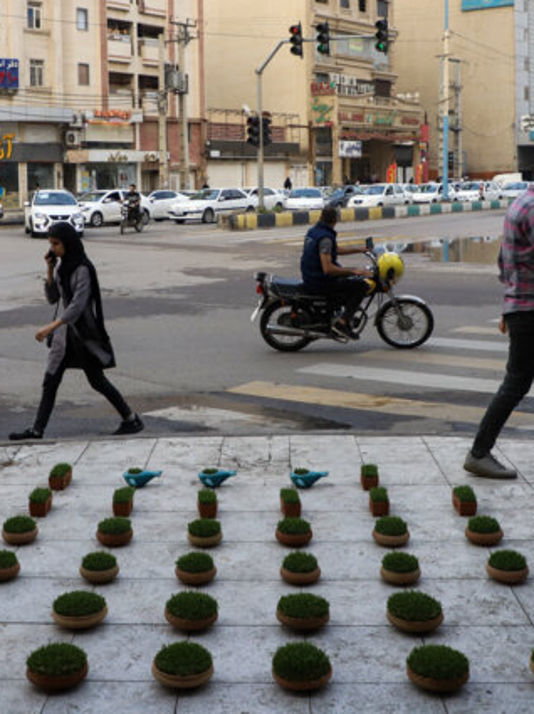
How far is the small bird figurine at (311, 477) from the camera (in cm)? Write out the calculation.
Endpoints: (291, 472), (326, 477)
Physical span ~ 20.7 cm
Span in the image = sqrt((326 - 291)**2 + (477 - 472)**2) = 35 px
Focal length ~ 1030 px
Depth = focal length * physical span / span in the image = 1030 * 20.7 / 35 = 609.2 cm
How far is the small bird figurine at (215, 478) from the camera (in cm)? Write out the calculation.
Endpoints: (198, 473), (234, 476)
Physical span ~ 21.3 cm
Span in the image = sqrt((234 - 198)**2 + (476 - 473)**2) = 36 px
Depth = focal length * physical span / span in the image = 1030 * 21.3 / 36 = 609.4 cm
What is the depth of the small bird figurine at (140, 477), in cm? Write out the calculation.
Endpoints: (123, 472), (158, 477)
Physical span ~ 20.9 cm
Span in the image = sqrt((158 - 123)**2 + (477 - 472)**2) = 35 px
Depth = focal length * physical span / span in the image = 1030 * 20.9 / 35 = 615.1 cm
